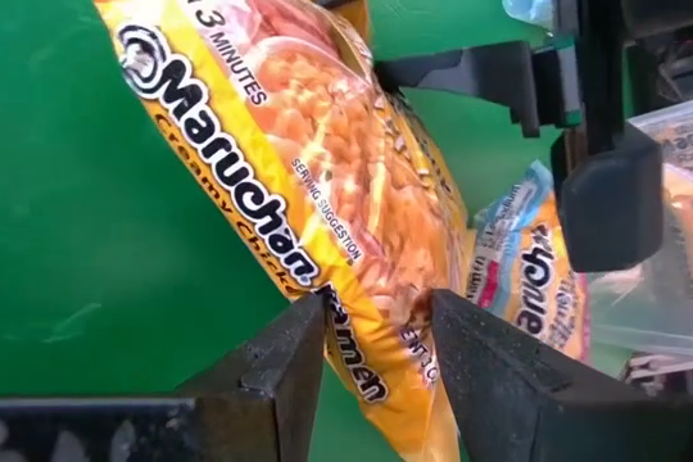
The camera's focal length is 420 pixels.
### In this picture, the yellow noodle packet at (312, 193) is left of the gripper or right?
left

